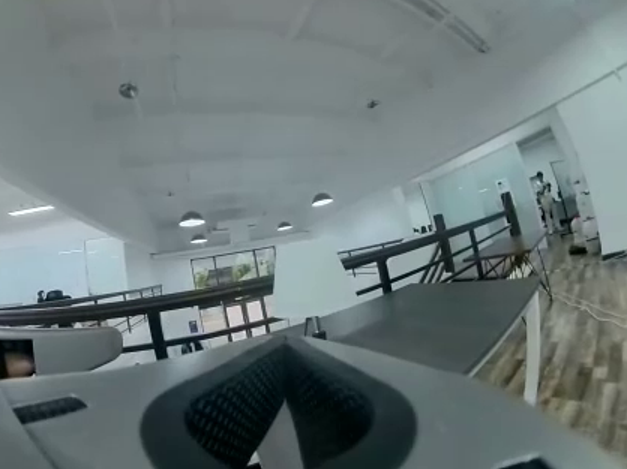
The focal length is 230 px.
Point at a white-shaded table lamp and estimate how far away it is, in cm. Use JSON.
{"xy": [314, 285], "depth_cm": 50.3}
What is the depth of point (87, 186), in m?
2.87
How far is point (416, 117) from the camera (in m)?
3.84
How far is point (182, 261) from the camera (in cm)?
770.3
